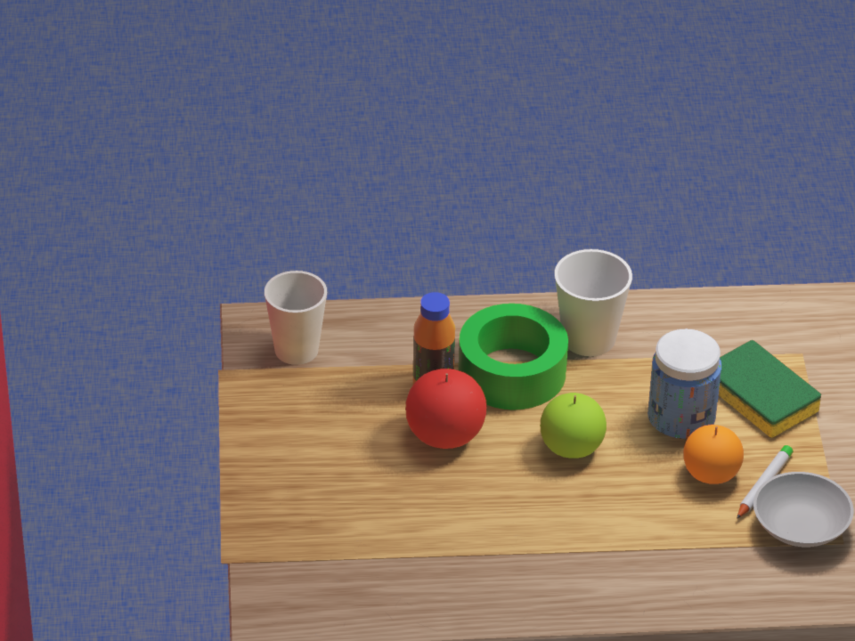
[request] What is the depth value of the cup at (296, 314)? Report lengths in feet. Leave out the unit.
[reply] 10.8
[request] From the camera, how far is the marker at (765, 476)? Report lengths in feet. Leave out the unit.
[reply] 10.5
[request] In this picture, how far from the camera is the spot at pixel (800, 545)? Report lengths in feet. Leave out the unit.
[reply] 10.3
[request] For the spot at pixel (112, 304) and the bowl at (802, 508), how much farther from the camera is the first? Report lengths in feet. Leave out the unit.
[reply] 4.4
